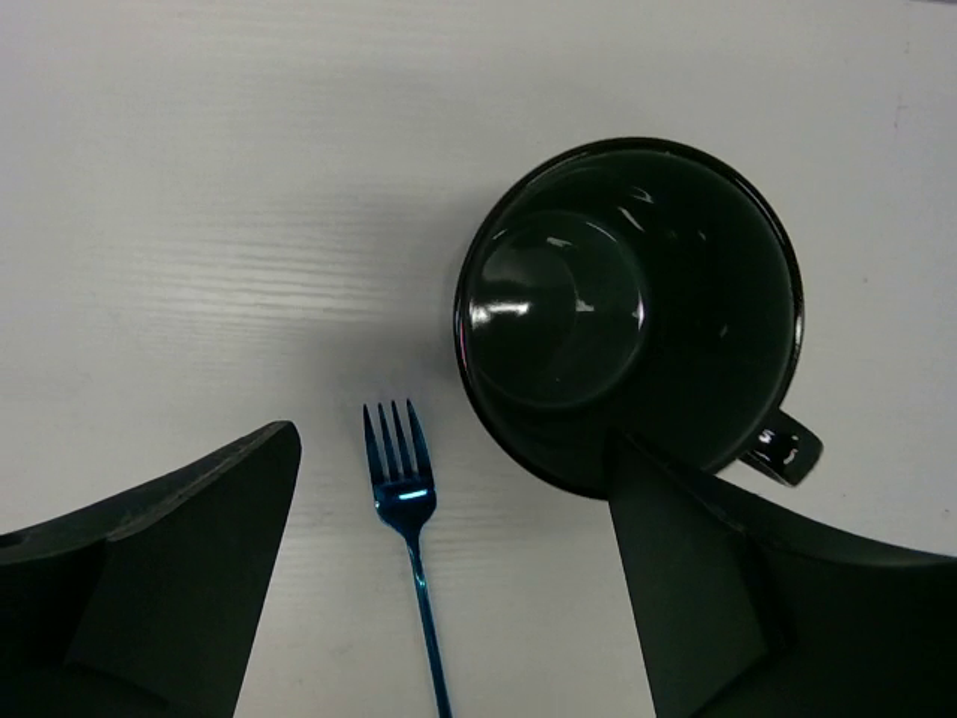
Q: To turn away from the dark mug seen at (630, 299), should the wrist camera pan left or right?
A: Left
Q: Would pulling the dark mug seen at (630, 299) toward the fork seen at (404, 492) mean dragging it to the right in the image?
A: No
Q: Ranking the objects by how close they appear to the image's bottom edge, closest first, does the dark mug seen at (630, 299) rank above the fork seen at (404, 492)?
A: No
